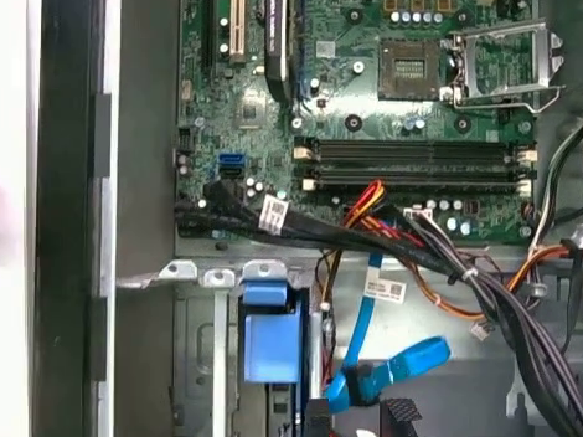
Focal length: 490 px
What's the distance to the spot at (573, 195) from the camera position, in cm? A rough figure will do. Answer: Close to 33 centimeters.
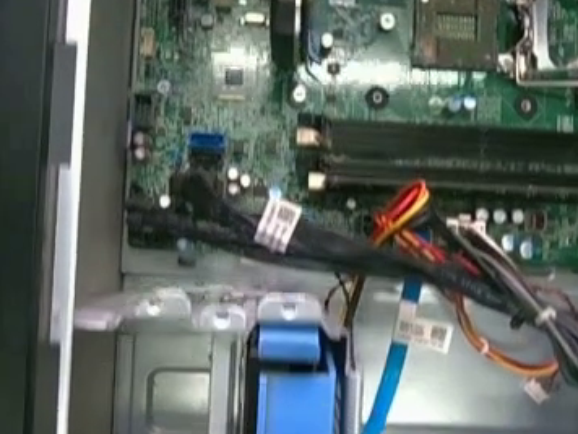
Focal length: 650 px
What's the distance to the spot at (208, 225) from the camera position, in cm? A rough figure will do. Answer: Close to 26 centimeters.
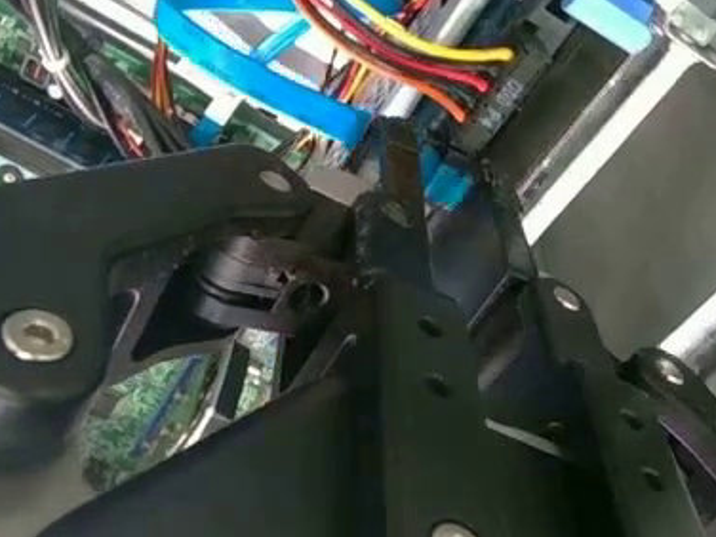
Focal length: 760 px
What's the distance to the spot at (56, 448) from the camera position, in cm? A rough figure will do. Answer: Close to 7 centimeters.
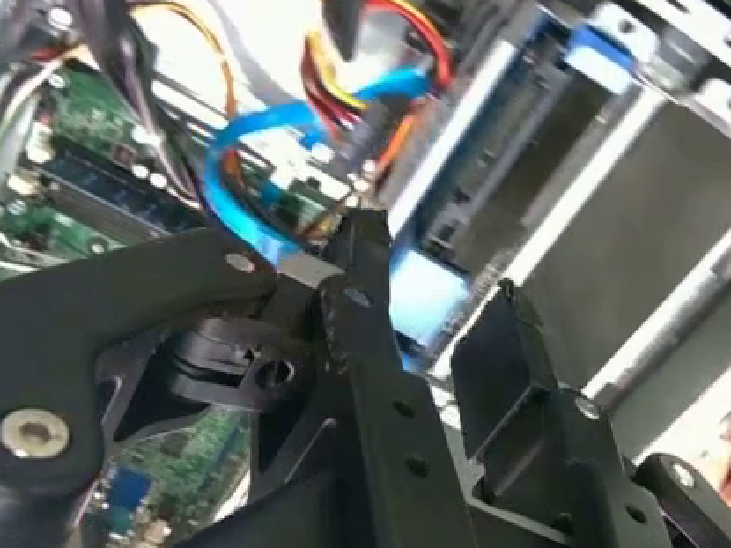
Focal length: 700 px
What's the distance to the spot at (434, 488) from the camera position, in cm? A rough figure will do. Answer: Close to 8 centimeters.
